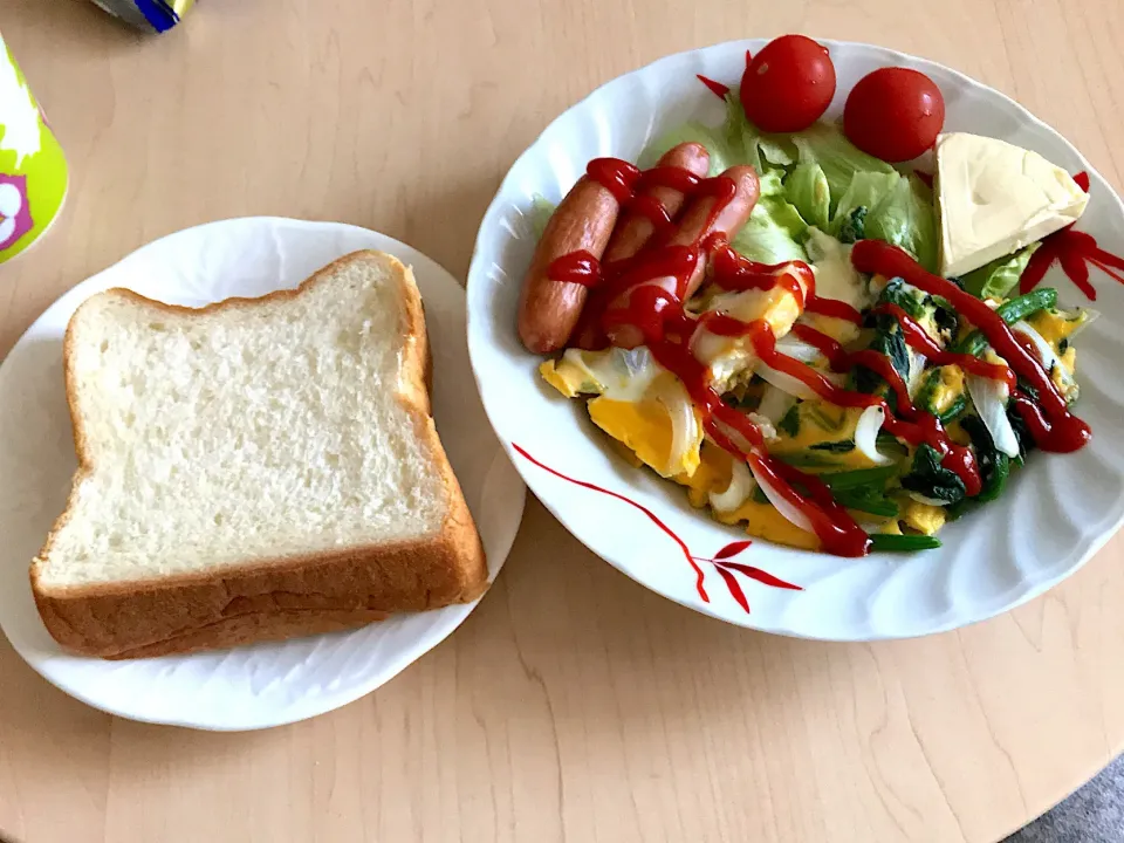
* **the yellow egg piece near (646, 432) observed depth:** 36.5 cm
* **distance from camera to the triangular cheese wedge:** 38.7 cm
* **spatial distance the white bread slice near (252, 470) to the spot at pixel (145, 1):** 18.1 cm
